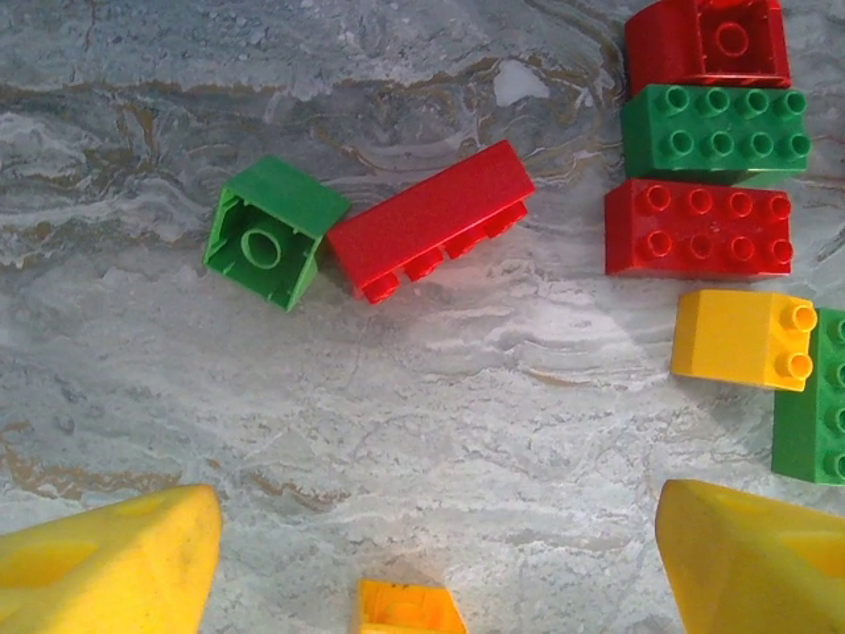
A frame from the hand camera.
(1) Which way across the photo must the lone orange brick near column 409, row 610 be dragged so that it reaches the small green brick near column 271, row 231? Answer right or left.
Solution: Left
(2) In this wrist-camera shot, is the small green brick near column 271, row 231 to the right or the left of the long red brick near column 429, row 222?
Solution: Left
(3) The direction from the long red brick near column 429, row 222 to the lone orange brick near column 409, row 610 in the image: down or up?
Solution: Down
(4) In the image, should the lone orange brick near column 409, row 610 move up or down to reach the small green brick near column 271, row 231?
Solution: Up
